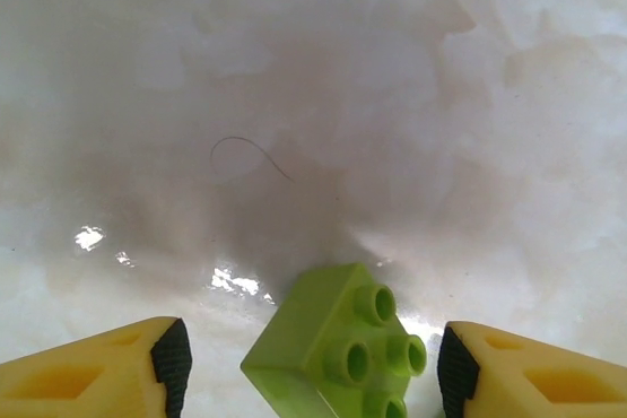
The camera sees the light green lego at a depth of 3.4 in.
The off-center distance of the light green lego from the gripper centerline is 0.2 in right.
